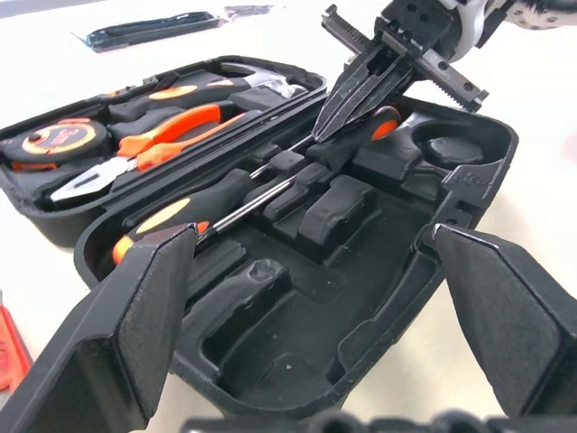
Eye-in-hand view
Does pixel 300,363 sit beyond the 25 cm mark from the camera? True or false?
false
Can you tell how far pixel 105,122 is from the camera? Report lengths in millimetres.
277 mm
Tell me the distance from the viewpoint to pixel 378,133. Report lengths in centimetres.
23.4 cm
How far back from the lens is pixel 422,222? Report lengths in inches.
7.5 in
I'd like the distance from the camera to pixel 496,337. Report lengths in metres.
0.073 m
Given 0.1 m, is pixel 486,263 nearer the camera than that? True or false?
true
